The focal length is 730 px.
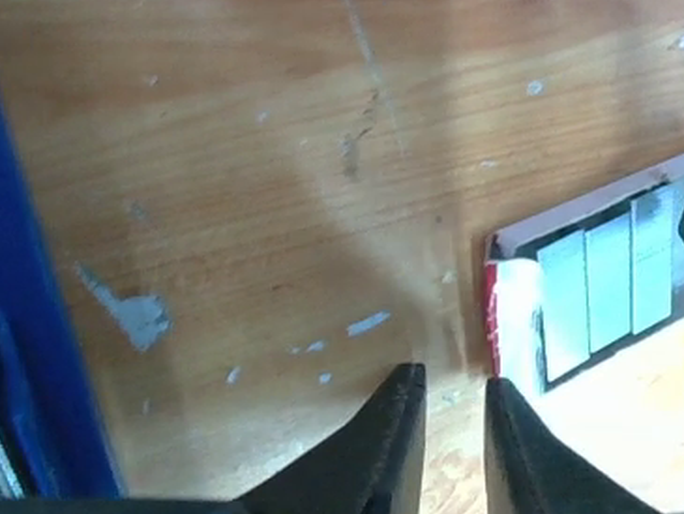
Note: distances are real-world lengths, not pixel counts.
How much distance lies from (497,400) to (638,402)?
0.297 feet

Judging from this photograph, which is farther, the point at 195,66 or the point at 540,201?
the point at 540,201

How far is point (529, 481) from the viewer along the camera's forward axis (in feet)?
0.278

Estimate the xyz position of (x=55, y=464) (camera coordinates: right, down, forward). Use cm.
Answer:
(-4.2, 3.0, 11.2)

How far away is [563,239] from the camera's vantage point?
146 mm

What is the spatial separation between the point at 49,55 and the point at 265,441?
75 millimetres

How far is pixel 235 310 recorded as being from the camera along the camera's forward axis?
0.127m

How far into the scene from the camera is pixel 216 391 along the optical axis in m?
0.132

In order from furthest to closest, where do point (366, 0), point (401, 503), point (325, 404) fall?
1. point (325, 404)
2. point (366, 0)
3. point (401, 503)

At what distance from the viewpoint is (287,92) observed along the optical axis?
11.7 cm

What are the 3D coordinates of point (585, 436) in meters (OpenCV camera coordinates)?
(0.064, 0.047, 0.184)

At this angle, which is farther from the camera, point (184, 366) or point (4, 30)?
point (184, 366)

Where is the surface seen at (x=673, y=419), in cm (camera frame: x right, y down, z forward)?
(9.7, 4.7, 20.1)

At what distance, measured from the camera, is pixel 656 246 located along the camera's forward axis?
6.18 inches

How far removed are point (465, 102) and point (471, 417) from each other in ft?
0.235

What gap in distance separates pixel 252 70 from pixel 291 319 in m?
0.044

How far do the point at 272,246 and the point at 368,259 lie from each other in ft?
0.061

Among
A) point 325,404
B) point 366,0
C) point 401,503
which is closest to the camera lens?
point 401,503

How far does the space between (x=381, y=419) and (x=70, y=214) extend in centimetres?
5.3

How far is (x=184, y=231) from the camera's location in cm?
11.8

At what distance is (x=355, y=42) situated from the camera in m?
0.118

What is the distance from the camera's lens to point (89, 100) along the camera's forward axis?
0.106 metres

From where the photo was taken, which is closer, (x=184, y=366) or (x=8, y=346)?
(x=8, y=346)
